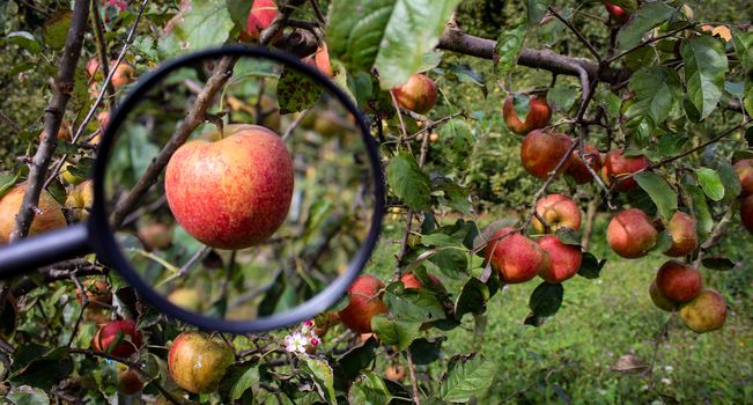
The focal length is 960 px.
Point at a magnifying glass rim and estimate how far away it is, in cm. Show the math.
Pixel: (157, 300)
Edges: (102, 140), (363, 265)
Span in pixels = sqrt((363 - 102)^2 + (265 - 140)^2) = 289 px
Actual span ≈ 8.4 cm
Distance from the camera = focal length * actual span / span in pixels = 960 * 8.4 / 289 = 27.9 cm
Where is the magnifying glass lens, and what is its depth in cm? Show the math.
Pixel: (238, 188)
Edges: (109, 155), (370, 220)
Span in pixels = sqrt((370 - 109)^2 + (220 - 155)^2) = 269 px
Actual span ≈ 9.9 cm
Distance from the camera = focal length * actual span / span in pixels = 960 * 9.9 / 269 = 35.3 cm
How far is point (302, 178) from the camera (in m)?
0.344
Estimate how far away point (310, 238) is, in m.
0.345
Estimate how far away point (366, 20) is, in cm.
25.8
